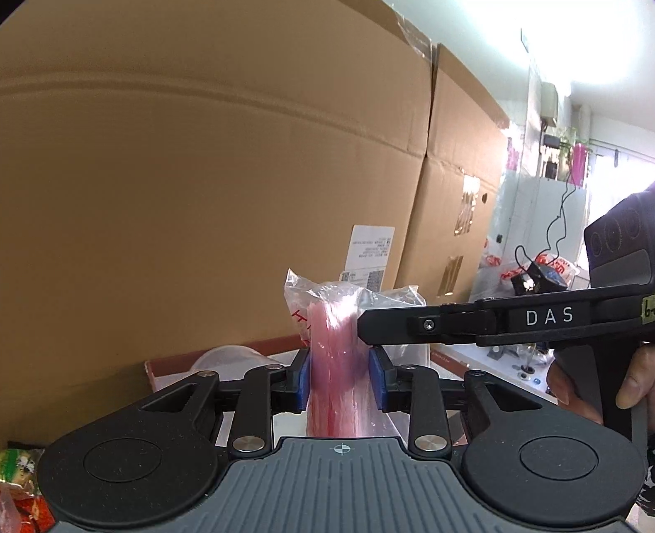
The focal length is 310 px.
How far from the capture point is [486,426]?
0.061 metres

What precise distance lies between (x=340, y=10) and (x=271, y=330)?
0.291 metres

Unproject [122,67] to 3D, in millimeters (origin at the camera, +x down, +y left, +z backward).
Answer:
(-118, 121, -123)

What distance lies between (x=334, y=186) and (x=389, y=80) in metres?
0.127

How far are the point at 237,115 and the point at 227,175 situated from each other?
4.2 centimetres

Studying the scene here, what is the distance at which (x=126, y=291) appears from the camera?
0.562ft

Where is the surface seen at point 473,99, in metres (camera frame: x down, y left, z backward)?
(-0.252, -0.216, -0.377)

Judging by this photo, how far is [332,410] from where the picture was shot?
0.117 m

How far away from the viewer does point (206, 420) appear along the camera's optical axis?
0.070 metres

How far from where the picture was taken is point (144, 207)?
0.165 meters

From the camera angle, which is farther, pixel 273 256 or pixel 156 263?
pixel 273 256

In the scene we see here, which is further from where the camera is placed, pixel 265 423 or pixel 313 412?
pixel 313 412

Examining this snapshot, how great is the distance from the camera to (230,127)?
0.610 ft

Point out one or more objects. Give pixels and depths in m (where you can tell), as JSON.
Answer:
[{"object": "cable", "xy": [549, 247]}, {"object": "red-rimmed box", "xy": [150, 374], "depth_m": 0.191}, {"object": "colourful snack packet", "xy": [18, 488]}]

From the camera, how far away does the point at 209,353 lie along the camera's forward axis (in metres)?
0.228

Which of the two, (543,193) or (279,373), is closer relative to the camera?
(279,373)

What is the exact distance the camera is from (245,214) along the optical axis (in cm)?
21.5

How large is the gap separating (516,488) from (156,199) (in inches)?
8.30
